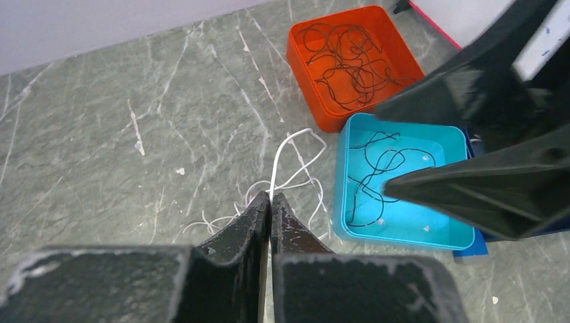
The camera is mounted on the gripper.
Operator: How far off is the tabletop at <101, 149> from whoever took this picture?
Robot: Estimated at 44.8 cm.
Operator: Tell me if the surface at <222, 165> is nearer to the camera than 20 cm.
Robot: No.
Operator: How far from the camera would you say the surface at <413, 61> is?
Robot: Looks like 48.0 cm.
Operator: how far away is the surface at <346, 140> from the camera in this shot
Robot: The surface at <346, 140> sits about 42.5 cm away.
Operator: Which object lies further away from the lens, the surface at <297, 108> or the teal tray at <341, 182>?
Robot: It's the surface at <297, 108>.
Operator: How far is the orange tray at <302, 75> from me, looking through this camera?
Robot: Depth: 47.5 cm.
